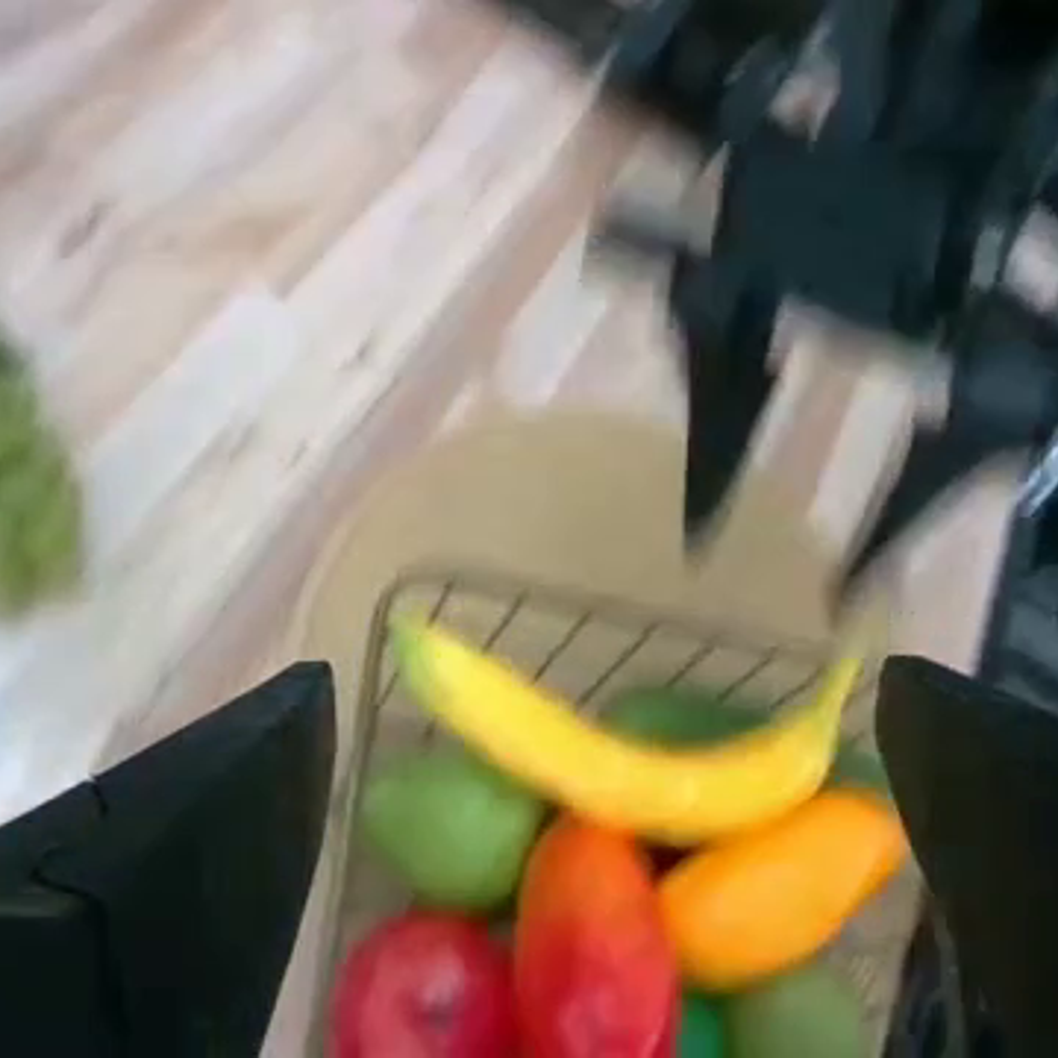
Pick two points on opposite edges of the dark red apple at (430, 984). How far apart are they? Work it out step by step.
True size ≈ 6.3 cm
Edge pixels: (339, 984), (509, 984)
Apparent size = 509 - 339 = 170 px
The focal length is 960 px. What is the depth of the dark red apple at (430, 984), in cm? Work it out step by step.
Distance = focal length × true size / apparent size = 960 × 6.3 / 170 = 35.6 cm
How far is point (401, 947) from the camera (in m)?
0.358
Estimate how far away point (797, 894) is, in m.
0.372
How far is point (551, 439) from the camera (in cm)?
56.0
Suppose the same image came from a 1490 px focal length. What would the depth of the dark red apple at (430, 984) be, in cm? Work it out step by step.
Distance = focal length × true size / apparent size = 1490 × 6.3 / 170 = 55.2 cm
